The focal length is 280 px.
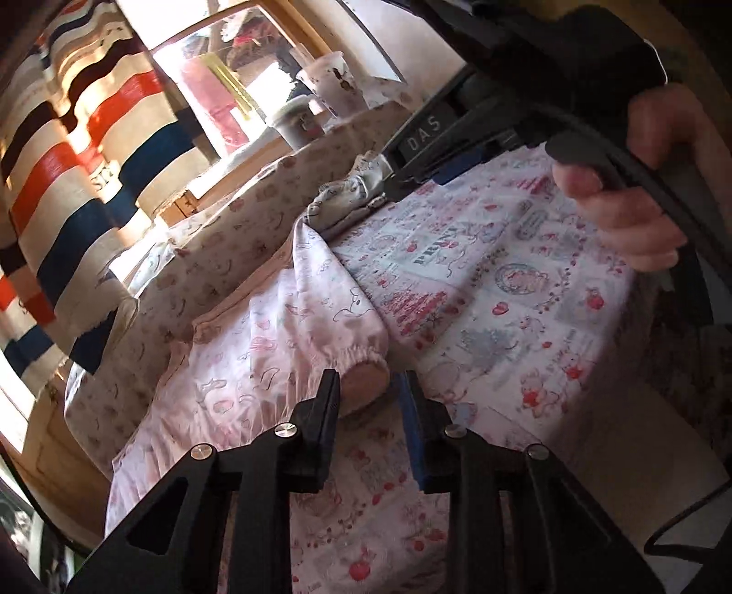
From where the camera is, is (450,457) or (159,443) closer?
(450,457)

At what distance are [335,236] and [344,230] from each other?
15 millimetres

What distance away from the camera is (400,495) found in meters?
0.10

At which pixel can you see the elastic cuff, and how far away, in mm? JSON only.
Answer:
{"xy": [361, 370], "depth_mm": 138}

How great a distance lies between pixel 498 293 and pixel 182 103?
543mm

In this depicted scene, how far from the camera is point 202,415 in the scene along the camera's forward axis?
8.81 inches

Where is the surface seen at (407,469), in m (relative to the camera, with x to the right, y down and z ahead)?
(0.020, 0.075, 0.114)

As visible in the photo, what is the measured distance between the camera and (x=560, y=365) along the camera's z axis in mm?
106

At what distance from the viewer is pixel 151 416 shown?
320 mm

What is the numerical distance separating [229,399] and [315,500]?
0.14 meters

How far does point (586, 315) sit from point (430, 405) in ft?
0.32

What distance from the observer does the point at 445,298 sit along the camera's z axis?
180 millimetres

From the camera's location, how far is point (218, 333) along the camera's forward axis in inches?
14.61

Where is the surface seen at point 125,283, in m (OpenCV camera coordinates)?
(-0.524, -0.051, 0.455)

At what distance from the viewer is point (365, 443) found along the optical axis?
0.14m

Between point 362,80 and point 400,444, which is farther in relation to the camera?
point 362,80

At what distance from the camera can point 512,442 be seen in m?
0.10

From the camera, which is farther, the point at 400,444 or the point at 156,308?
the point at 156,308
